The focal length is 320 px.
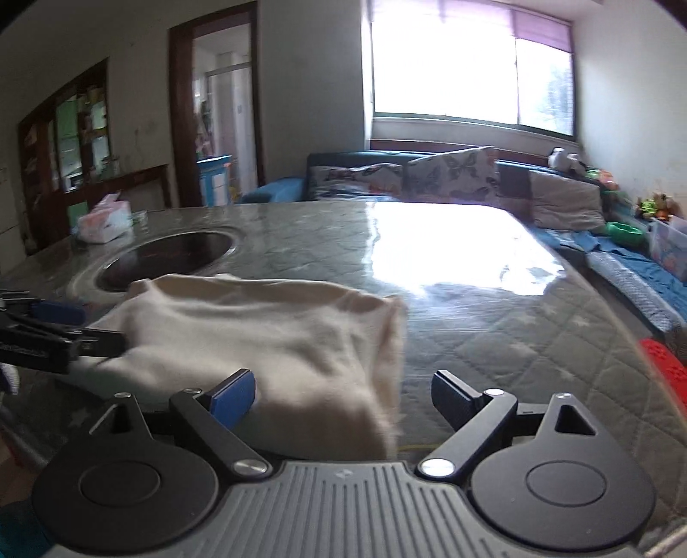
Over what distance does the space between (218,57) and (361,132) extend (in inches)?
123.38

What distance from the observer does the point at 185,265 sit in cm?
39.5

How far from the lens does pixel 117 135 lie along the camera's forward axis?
6.980 ft

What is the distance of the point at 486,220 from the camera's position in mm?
534

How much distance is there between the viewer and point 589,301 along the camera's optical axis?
0.887 ft

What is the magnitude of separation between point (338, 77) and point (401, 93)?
2.822ft

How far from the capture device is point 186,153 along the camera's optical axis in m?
2.271

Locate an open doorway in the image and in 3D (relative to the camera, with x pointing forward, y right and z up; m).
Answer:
[219,115], at (3.689, -1.737, 2.550)

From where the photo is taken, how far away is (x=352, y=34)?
163.6 cm

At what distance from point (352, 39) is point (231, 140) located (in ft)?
9.187

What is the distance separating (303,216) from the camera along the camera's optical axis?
0.572 m

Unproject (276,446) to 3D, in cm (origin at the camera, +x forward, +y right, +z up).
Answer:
(14.4, -3.3, -7.3)

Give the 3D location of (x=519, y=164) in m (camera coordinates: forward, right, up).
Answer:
(1.884, 1.251, 0.957)

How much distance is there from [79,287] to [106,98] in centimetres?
309.8

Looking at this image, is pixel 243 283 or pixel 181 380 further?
pixel 243 283

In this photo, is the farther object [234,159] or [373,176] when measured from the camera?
[234,159]

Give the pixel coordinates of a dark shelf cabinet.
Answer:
[69, 128]

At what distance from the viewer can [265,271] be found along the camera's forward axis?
354 millimetres

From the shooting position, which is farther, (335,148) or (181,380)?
(335,148)
